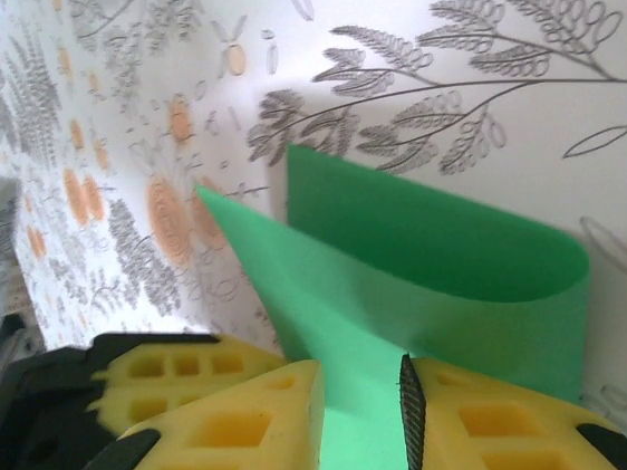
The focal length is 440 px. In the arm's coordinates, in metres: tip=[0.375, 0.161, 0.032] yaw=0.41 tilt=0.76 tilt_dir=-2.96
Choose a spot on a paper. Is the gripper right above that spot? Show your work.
Paper: pixel (446, 246)
Going straight down, the gripper lands at: (413, 343)
Offset right in the image: about 0.004 m
Offset up in the image: about 0.025 m
Image right, in the arm's axes = (cos(yaw), sin(yaw)) = (cos(0.41), sin(0.41)) = (0.917, 0.399)
Image up, in the arm's axes = (-sin(yaw), cos(yaw)) = (-0.399, 0.917)
Move = offset right * image right + offset up * image up = 0.004 * (0.917, 0.399) + 0.025 * (-0.399, 0.917) = (-0.006, 0.025) m
Goal = tip + move = (0.375, 0.161) + (-0.006, 0.025) = (0.369, 0.186) m
Length of the move = sqrt((-0.006)^2 + 0.025^2) = 0.026 m
Lined up (within 0.02 m)? 0.026 >= 0.02, so no
